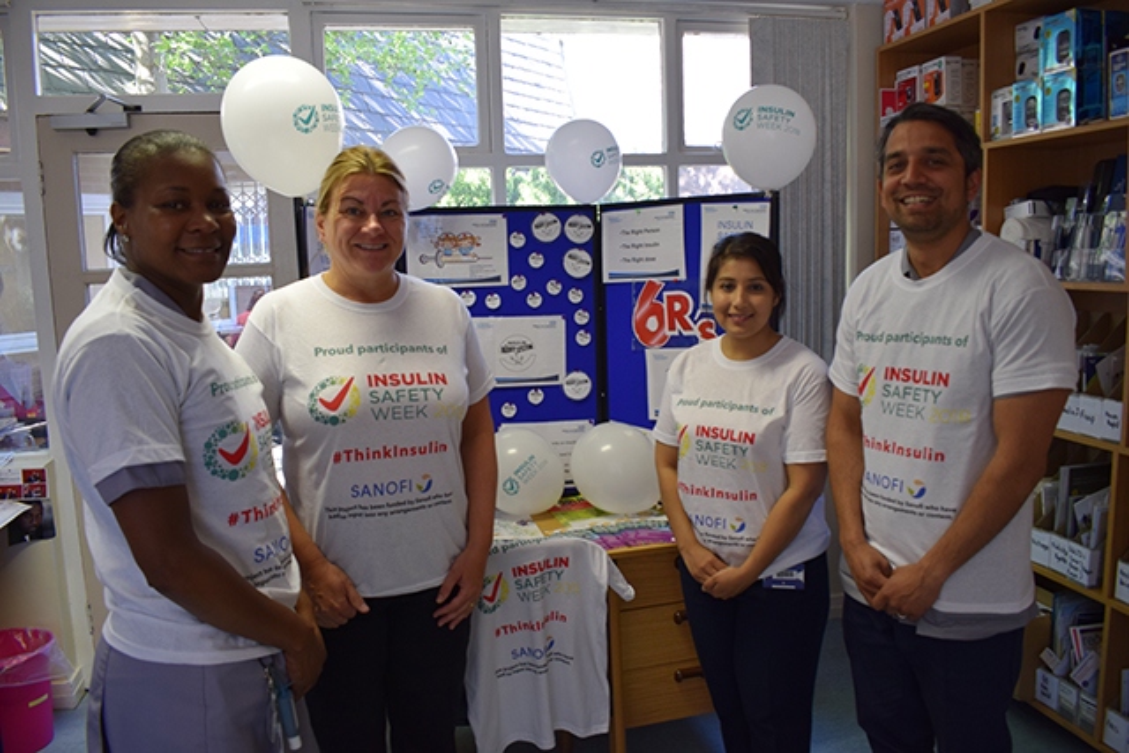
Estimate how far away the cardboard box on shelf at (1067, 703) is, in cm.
264.6
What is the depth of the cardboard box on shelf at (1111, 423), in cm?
243.6
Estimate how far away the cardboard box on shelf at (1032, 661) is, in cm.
279.7
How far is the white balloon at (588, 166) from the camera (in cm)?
284.6
